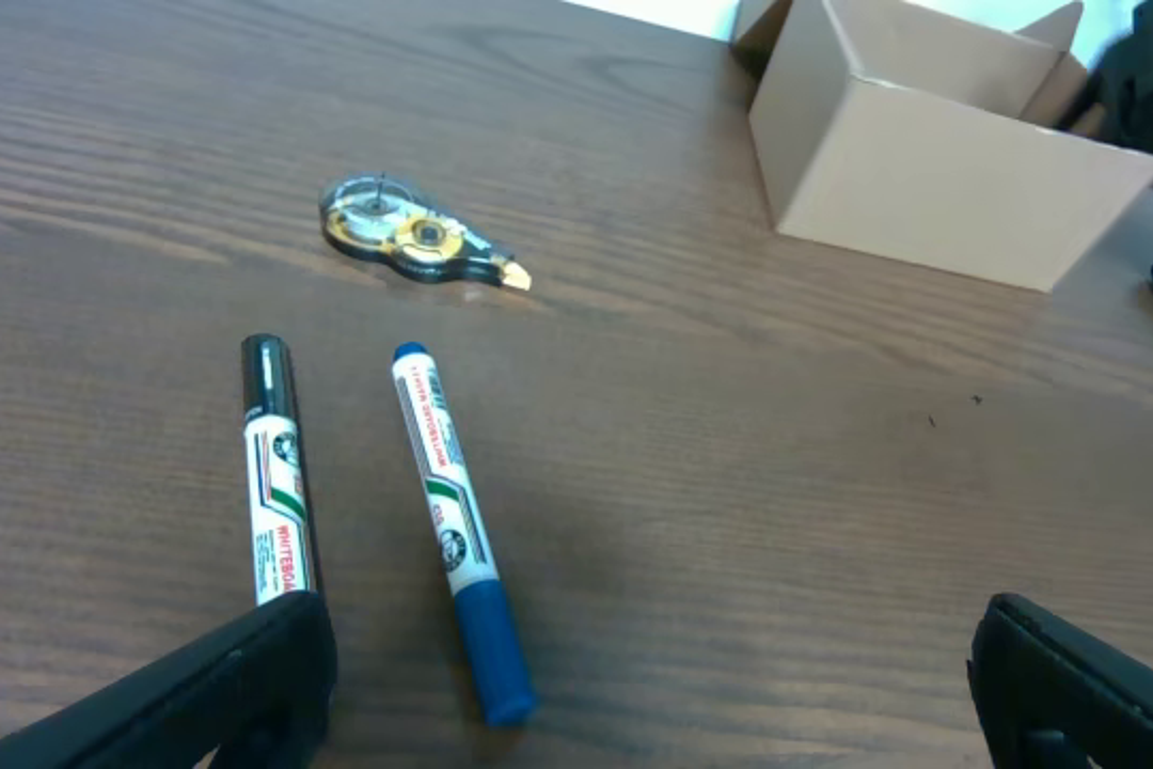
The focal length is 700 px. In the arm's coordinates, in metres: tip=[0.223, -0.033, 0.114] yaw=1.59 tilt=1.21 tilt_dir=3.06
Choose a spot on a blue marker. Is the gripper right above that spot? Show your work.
Blue marker: at (507, 697)
Going straight down, the gripper lands: below the image
Error right in the image ≈ -0.009 m
Error up in the image ≈ 0.025 m
Image right, in the arm's axes = (cos(yaw), sin(yaw)) = (cos(1.59), sin(1.59)) = (-0.019, 1.000)
Image up, in the arm's axes = (-sin(yaw), cos(yaw)) = (-1.000, -0.019)
Move = error right · image right + error up · image up = -0.009 · (-0.019, 1.000) + 0.025 · (-1.000, -0.019) = (-0.025, -0.009) m
Goal = tip + move = (0.223, -0.033) + (-0.025, -0.009) = (0.198, -0.042) m
Distance to move = √((-0.025)² + (-0.009)²) = 0.027 m
Lined up (within 0.02 m)? 0.027 ≥ 0.02, so no
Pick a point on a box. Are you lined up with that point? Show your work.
Box: at (921, 174)
Going straight down, the gripper lands: below the image
Error right in the image ≈ 0.167 m
Error up in the image ≈ 0.293 m
Image right, in the arm's axes = (cos(yaw), sin(yaw)) = (cos(1.59), sin(1.59)) = (-0.019, 1.000)
Image up, in the arm's axes = (-sin(yaw), cos(yaw)) = (-1.000, -0.019)
Move = error right · image right + error up · image up = 0.167 · (-0.019, 1.000) + 0.293 · (-1.000, -0.019) = (-0.296, 0.161) m
Goal = tip + move = (0.223, -0.033) + (-0.296, 0.161) = (-0.073, 0.128) m
Distance to move = √((-0.296)² + 0.161²) = 0.337 m
Lined up (within 0.02 m)? 0.337 ≥ 0.02, so no
